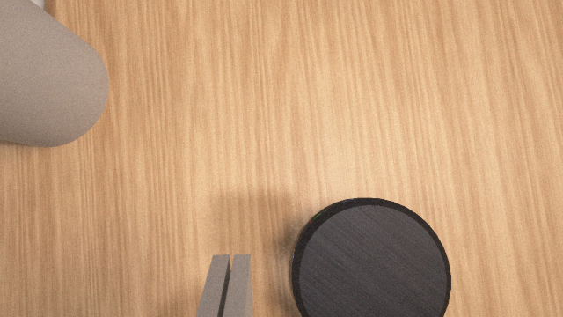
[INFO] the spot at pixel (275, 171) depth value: 237 millimeters
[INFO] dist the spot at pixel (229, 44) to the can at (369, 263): 164 millimeters
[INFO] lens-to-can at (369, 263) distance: 195 millimeters
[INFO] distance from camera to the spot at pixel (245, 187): 237 millimeters
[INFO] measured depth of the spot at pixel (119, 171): 241 millimeters
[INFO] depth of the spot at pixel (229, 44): 248 millimeters
